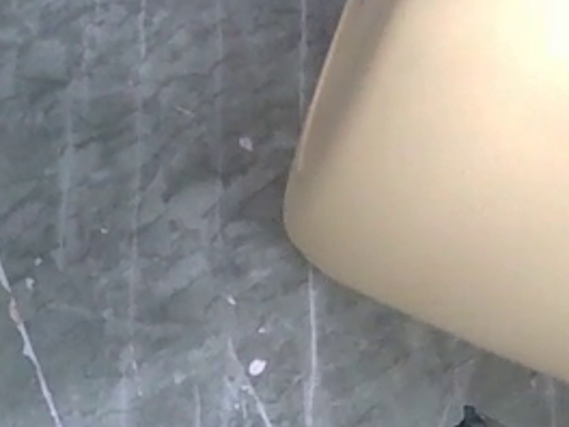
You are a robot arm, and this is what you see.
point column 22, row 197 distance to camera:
14 in
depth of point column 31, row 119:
14 in
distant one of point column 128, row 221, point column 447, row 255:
point column 128, row 221
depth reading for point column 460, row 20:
9 in
